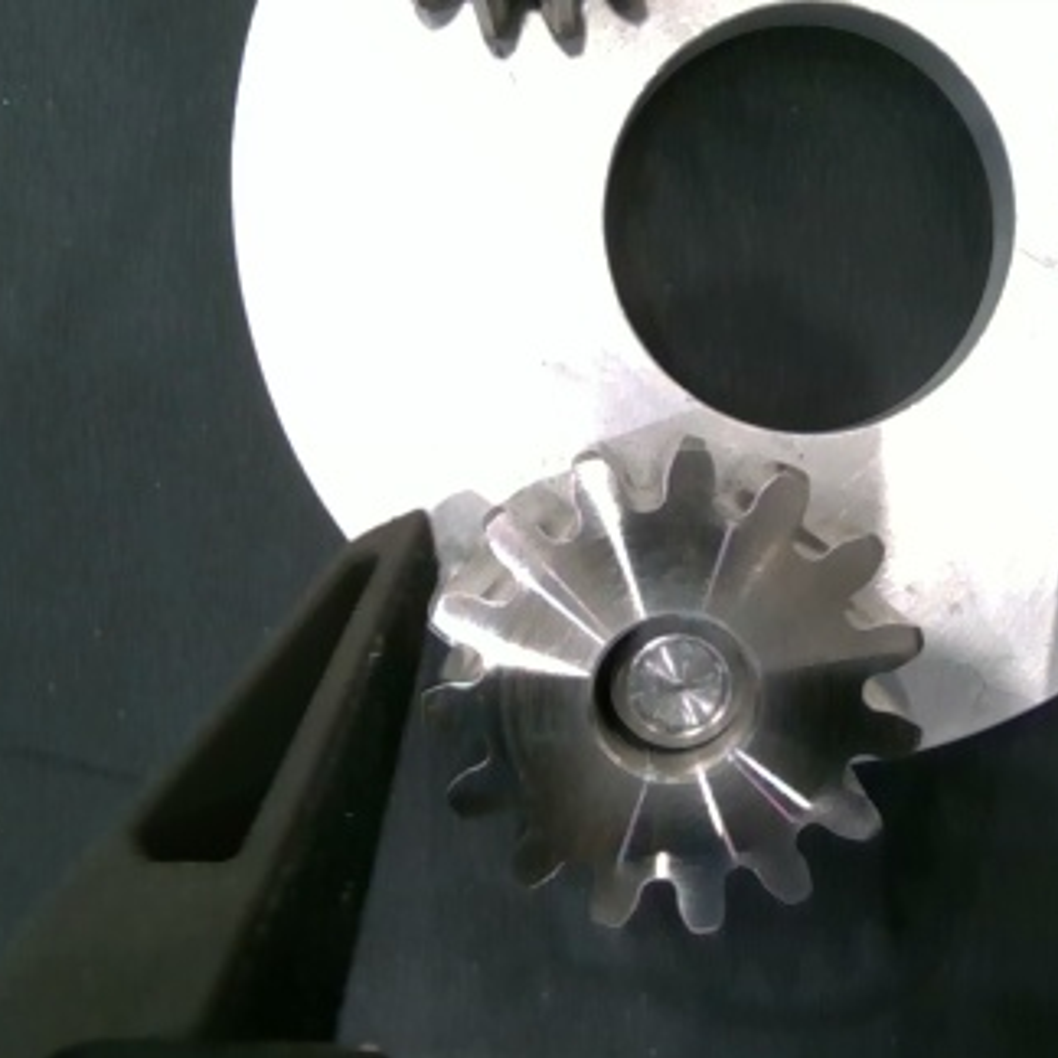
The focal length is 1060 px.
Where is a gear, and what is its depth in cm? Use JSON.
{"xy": [671, 635], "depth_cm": 10.5}
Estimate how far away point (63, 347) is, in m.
0.134
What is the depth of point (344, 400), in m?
0.131
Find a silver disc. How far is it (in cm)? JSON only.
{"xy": [462, 364], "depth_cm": 13.0}
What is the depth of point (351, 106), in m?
0.125
